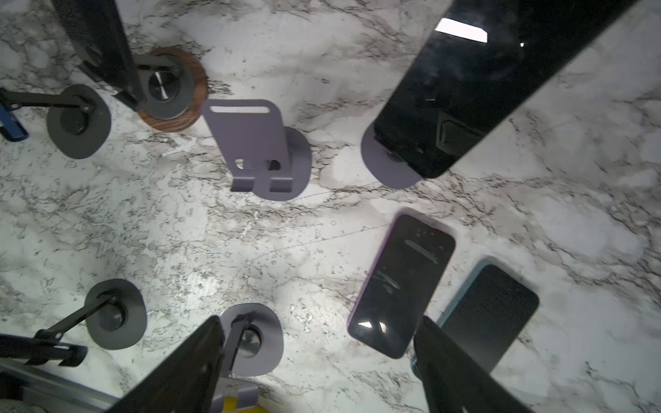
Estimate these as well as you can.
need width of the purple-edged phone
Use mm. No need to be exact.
72 millimetres
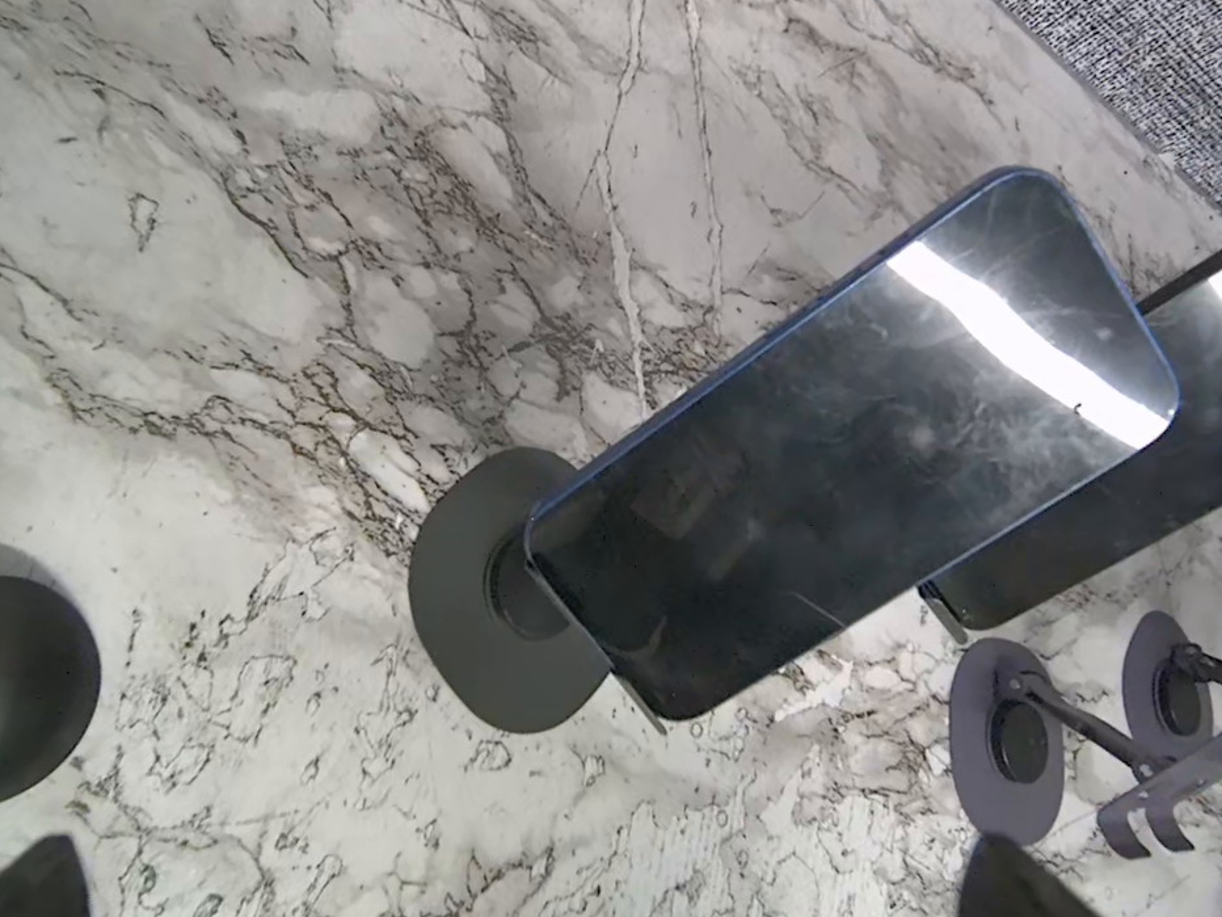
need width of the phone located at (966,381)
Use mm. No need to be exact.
67 millimetres
